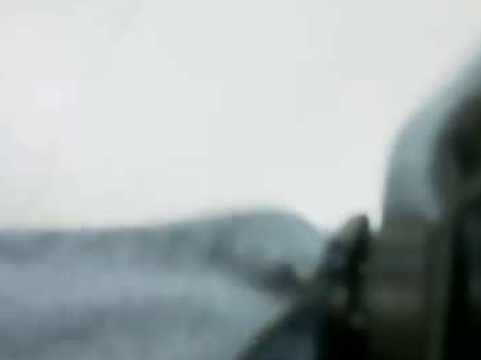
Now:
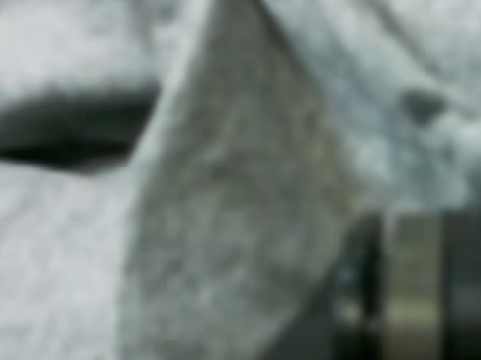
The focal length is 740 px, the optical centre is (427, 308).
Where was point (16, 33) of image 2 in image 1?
out of view
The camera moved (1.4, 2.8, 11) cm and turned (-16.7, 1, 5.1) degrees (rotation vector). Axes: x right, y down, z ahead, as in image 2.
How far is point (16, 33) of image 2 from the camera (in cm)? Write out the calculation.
In image 1: out of view, so can't triangulate
Estimated depth: about 15.8 cm
